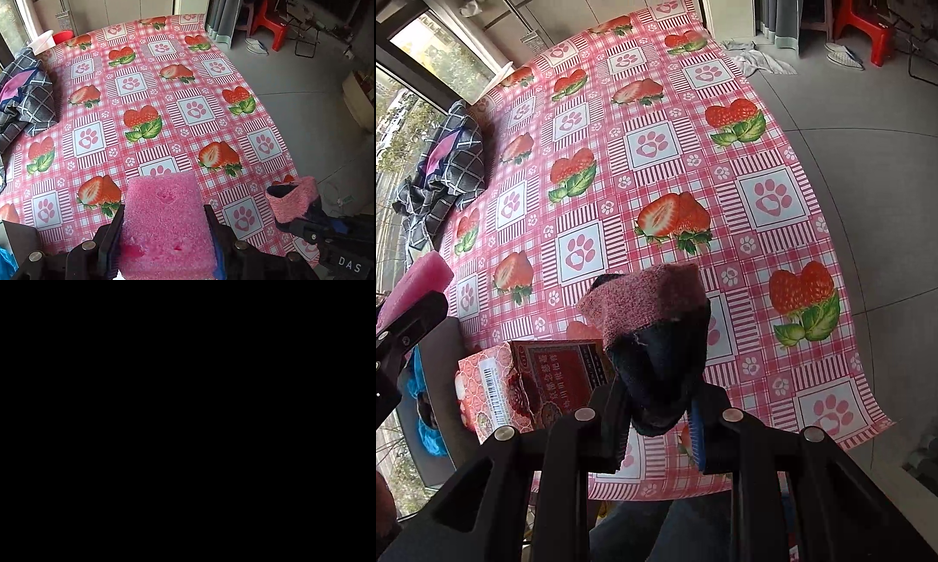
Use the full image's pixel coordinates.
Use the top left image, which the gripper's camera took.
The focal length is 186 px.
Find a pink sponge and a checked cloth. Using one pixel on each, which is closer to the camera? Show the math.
Pink sponge: pixel (164, 225), depth ≈ 9.3 cm
Checked cloth: pixel (14, 108), depth ≈ 32.9 cm
Depths: 9.3 < 32.9
Closer to the camera: pink sponge
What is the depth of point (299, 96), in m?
1.193
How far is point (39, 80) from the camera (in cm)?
37.1
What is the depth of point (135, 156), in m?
0.357
